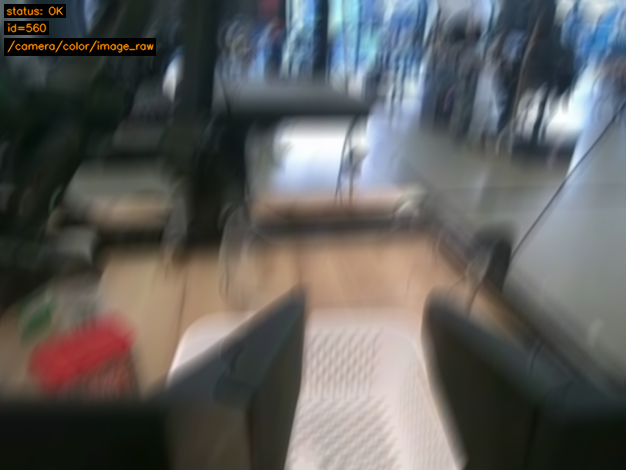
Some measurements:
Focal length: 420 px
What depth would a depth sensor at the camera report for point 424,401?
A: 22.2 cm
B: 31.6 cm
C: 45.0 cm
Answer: B
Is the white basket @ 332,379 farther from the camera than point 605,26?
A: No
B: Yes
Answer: A
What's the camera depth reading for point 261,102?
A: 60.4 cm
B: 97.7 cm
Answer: B
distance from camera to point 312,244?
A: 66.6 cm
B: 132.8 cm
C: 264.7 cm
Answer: A
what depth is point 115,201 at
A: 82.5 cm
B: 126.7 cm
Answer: A
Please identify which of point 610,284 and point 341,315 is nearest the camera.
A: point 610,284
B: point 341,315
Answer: B
